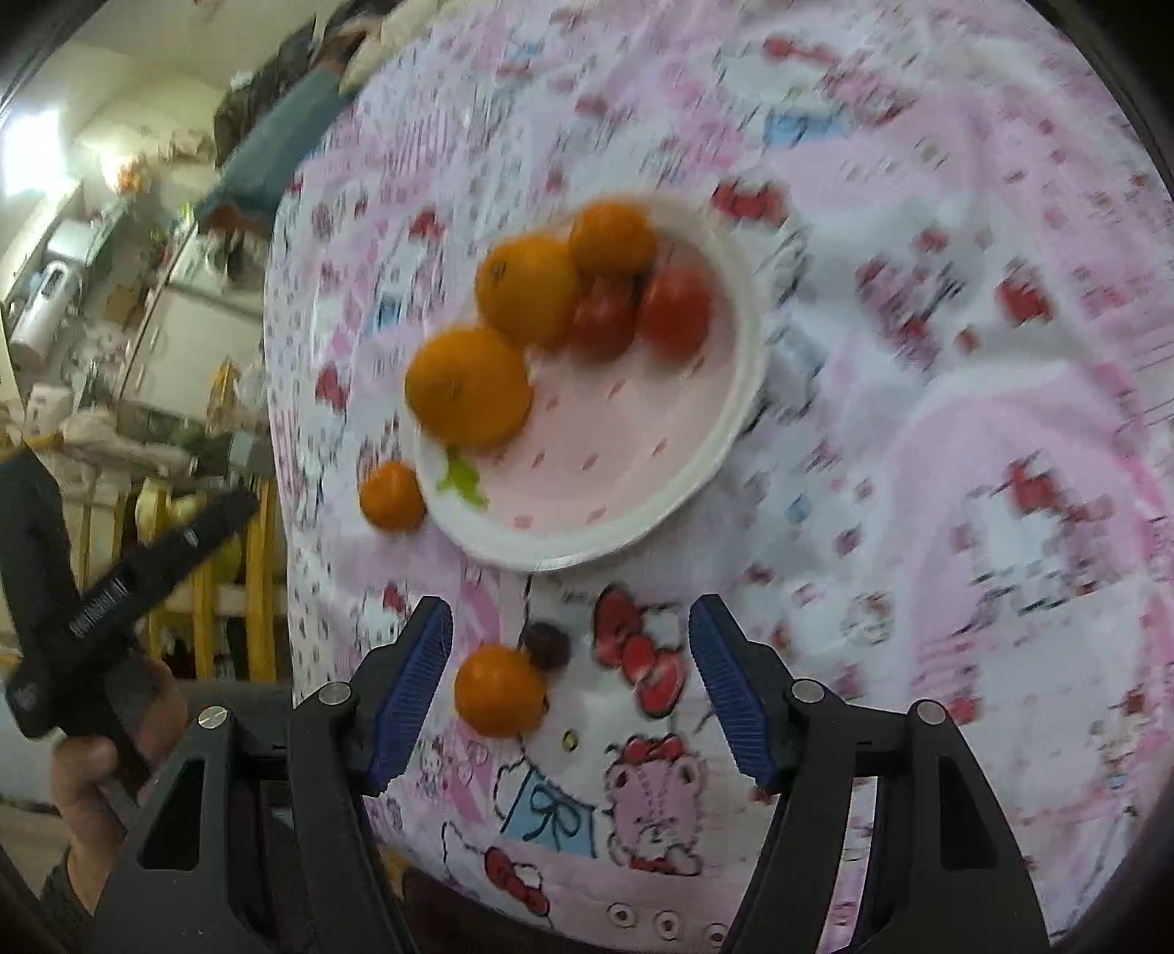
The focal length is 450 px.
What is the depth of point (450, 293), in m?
0.290
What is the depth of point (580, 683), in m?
0.187
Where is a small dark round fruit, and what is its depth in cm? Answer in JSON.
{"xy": [548, 647], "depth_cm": 19.4}
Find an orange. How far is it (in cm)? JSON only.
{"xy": [467, 385], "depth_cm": 20.2}
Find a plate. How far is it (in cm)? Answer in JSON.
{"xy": [617, 442], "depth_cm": 20.5}
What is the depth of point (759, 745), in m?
0.067
